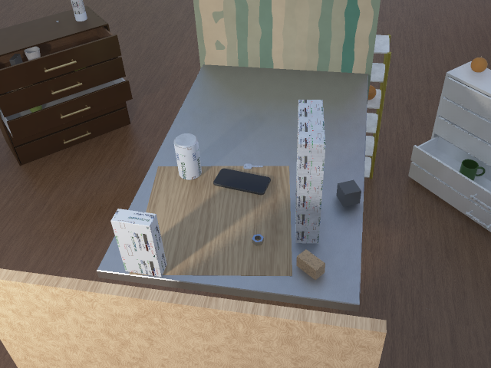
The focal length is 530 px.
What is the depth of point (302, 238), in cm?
129.3
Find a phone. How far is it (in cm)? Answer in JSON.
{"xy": [242, 181], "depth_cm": 147.8}
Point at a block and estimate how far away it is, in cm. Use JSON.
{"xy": [348, 193], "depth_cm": 136.6}
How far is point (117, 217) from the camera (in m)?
1.154
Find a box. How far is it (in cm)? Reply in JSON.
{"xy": [140, 241], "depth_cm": 117.2}
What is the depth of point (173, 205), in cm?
142.6
